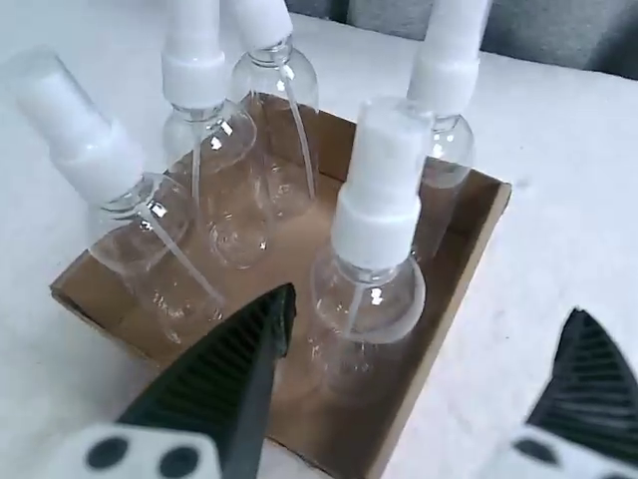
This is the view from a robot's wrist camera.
Say how far the surface at (18, 377) is from the surface at (383, 193). Round it.
Answer: 0.20 metres.
Can you see whether the surface at (388, 205) or the surface at (18, 377) is farther from the camera?
Answer: The surface at (18, 377).
Estimate the camera's range to the surface at (339, 451). Round it.
Answer: 0.20 metres.
Looking at this photo, what's the depth of the surface at (340, 152)? Round it.
Answer: 0.26 metres.
How much farther into the scene does the surface at (505, 258) lie than the surface at (383, 193)? Round it.
Answer: 0.14 metres.
Tell me how far into the scene the surface at (151, 342) sits, measured from the camera. Round it.
Answer: 0.22 metres.
